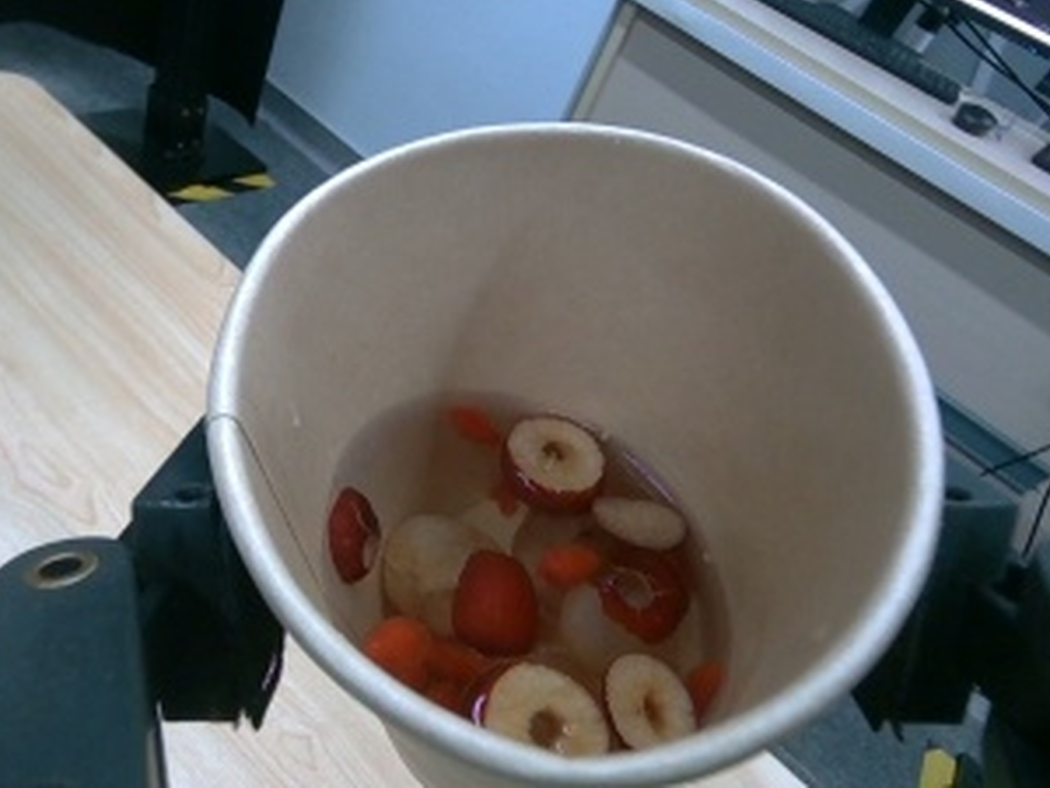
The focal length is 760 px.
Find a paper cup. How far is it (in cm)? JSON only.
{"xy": [572, 457], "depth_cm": 13.0}
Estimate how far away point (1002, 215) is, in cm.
108.1
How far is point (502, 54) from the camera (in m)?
1.502
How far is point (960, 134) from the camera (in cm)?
115.3
